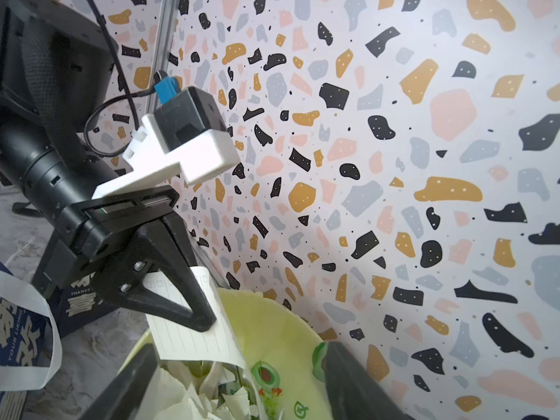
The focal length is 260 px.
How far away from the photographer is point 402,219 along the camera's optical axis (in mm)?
447

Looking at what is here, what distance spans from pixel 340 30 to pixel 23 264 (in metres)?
0.753

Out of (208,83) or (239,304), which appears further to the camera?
(208,83)

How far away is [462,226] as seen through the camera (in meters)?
0.405

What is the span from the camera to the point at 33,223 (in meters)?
0.539

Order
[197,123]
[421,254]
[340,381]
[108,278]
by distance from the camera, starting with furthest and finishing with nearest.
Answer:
[421,254]
[108,278]
[197,123]
[340,381]

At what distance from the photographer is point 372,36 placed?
43.1cm

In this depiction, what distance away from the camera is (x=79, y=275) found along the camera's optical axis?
0.136 meters

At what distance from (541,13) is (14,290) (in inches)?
26.65

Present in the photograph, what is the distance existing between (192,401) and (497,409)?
1.416 feet

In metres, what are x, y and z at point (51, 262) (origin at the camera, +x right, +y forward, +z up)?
(-0.128, 0.126, -0.027)

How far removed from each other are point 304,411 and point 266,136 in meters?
0.462

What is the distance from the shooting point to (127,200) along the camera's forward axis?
15.8 centimetres

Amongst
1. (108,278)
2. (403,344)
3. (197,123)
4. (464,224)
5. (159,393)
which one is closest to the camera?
(197,123)

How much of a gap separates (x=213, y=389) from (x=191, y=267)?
22.7 cm

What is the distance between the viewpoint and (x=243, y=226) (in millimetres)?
658

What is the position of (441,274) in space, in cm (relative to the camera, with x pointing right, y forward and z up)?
(23.9, 42.8, -9.2)

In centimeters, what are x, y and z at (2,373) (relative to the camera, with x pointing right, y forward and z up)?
(-28.1, 22.0, -15.5)

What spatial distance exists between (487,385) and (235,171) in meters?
0.569

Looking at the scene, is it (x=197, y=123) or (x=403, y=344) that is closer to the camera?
(x=197, y=123)

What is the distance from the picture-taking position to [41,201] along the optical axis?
0.506 ft

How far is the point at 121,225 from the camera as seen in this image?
0.135 m

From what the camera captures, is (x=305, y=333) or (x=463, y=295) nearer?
(x=305, y=333)
